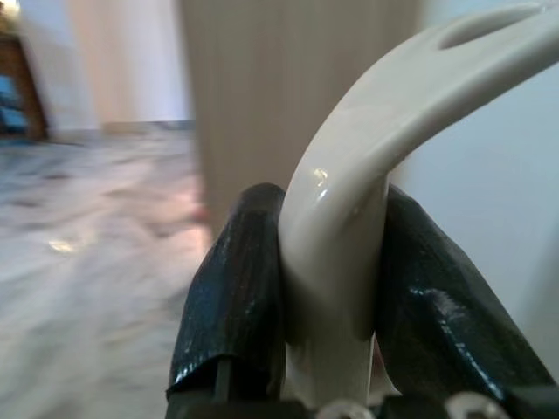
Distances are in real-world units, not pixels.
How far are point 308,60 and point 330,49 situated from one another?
0.160 ft

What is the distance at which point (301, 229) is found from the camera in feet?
0.202

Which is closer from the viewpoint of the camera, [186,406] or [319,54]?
[186,406]

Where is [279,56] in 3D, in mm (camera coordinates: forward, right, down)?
(720, -2, -303)

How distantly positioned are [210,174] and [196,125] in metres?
0.117

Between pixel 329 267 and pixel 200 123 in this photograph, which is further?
pixel 200 123

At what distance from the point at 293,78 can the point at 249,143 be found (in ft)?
0.545

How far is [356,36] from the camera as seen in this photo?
0.707 m

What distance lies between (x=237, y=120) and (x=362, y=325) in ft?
2.406

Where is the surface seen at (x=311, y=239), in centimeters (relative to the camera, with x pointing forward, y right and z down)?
(6.1, 0.5, 0.6)

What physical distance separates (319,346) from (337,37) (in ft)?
2.432

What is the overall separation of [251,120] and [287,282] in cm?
73.0

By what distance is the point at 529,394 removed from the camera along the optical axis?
0.077m

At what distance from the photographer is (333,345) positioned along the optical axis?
0.072m

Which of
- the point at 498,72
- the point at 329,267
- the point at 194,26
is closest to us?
the point at 329,267

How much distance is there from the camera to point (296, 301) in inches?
2.64

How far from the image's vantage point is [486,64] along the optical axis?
8.6 cm

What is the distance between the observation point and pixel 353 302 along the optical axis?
0.218 ft

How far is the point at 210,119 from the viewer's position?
765mm

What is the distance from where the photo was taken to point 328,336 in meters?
0.070

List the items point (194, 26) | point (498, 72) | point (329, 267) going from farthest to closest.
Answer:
point (194, 26), point (498, 72), point (329, 267)

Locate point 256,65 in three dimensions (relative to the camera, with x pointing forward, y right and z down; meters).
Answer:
(0.725, -0.049, -0.285)
